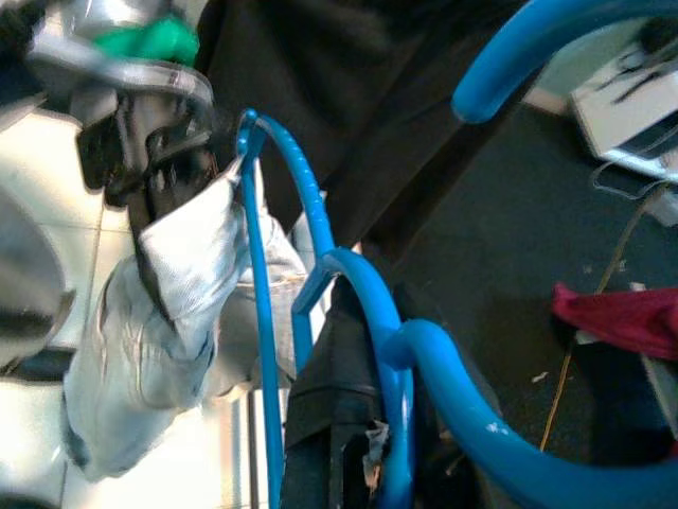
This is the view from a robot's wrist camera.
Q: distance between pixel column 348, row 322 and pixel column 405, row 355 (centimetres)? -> 1.4 cm
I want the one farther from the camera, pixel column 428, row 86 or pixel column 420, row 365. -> pixel column 428, row 86
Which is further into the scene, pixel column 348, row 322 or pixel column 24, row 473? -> pixel column 24, row 473
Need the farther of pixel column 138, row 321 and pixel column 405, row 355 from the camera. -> pixel column 138, row 321
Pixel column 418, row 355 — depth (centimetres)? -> 6.3 cm
